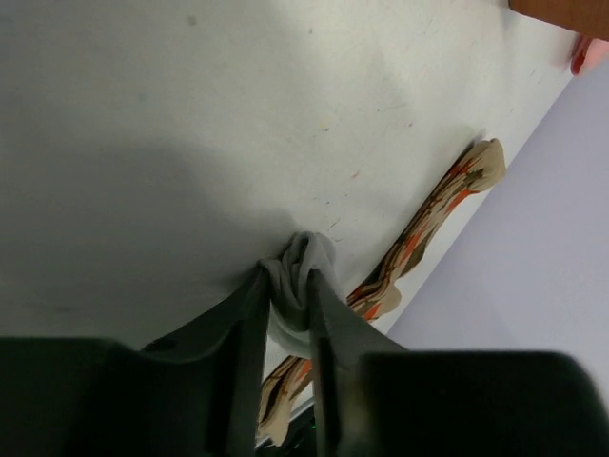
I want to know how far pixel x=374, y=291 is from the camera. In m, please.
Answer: Maybe 0.286 m.
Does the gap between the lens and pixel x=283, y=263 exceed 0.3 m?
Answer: No
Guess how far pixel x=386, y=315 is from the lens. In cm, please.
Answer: Close to 48.9 cm.
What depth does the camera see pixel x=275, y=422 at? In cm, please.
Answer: Around 25.7 cm.
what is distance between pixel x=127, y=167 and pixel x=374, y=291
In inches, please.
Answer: Around 9.3 in.
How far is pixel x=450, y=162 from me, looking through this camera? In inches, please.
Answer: Roughly 11.0 in from the viewpoint.
